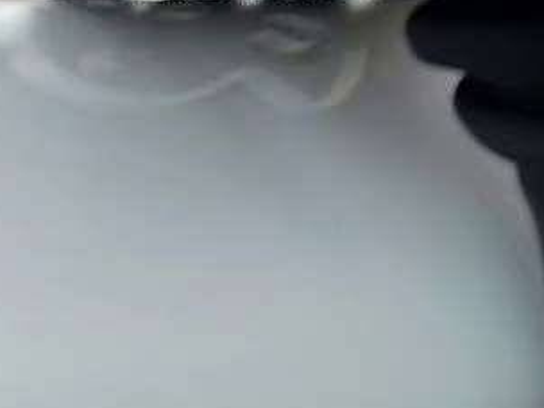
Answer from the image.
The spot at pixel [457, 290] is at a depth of 0.081 meters.
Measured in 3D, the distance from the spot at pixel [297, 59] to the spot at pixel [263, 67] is 0.006 meters.
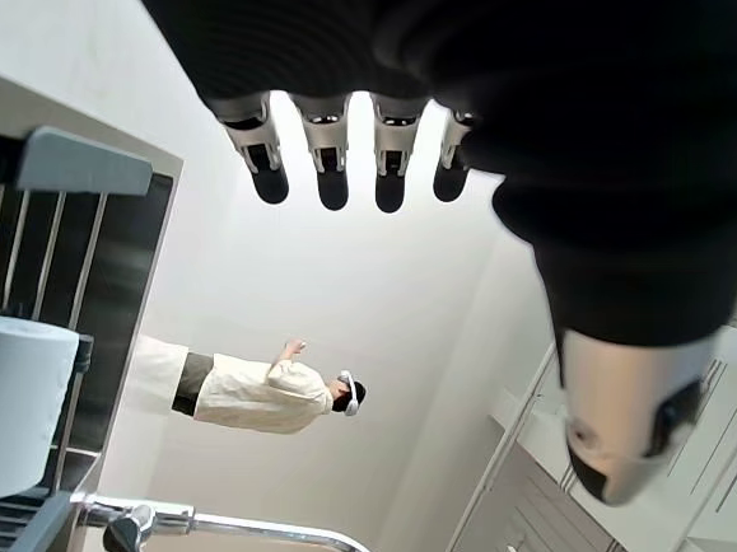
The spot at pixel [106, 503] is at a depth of 0.474 meters.
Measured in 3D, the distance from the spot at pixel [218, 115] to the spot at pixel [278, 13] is 0.057 meters.
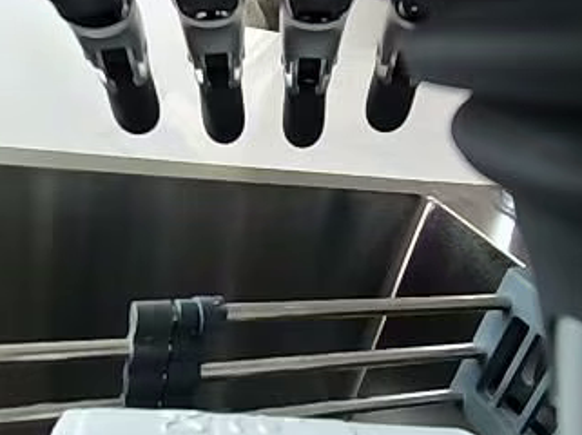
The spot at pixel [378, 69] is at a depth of 0.171 meters.
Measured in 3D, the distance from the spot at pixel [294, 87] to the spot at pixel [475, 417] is 0.212 meters.
